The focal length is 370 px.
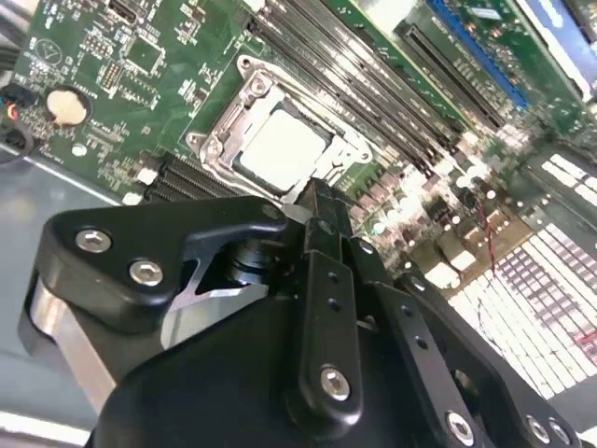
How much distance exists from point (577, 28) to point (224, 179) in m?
0.190

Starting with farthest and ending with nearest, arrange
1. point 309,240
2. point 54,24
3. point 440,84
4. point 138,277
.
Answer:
point 440,84 → point 54,24 → point 309,240 → point 138,277

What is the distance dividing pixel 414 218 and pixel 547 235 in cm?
8.5

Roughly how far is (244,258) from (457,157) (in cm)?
17.5

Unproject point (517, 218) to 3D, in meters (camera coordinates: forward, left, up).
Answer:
(0.261, -0.156, 0.002)

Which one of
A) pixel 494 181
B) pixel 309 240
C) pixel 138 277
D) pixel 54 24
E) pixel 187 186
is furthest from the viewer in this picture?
pixel 494 181

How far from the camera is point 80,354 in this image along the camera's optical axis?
67 mm

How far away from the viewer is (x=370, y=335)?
0.088 m

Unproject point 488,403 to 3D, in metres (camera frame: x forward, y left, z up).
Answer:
(0.084, -0.044, -0.042)

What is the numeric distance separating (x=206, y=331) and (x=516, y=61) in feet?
0.611

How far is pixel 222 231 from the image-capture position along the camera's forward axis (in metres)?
0.093

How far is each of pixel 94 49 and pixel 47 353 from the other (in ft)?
0.575

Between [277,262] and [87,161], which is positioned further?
[87,161]

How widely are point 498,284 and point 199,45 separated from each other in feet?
0.790

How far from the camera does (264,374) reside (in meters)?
0.066

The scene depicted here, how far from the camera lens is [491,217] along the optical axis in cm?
26.2

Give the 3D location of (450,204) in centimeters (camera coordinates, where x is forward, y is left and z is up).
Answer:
(27.0, -11.2, 1.3)

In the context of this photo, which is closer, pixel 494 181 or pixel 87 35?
pixel 87 35

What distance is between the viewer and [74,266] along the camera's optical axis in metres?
0.065

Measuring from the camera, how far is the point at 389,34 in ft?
0.661

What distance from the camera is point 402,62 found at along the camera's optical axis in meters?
0.209

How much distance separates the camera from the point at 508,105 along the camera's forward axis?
0.760 ft

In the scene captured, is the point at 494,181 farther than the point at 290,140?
Yes
